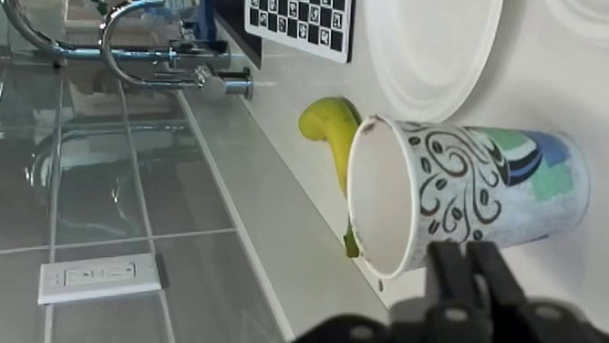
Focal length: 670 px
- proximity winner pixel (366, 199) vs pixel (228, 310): pixel (366, 199)
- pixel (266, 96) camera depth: 1.04m
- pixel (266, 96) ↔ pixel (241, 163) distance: 0.13m
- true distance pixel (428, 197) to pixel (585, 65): 0.12m
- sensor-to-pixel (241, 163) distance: 0.96m
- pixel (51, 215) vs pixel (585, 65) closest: pixel (585, 65)
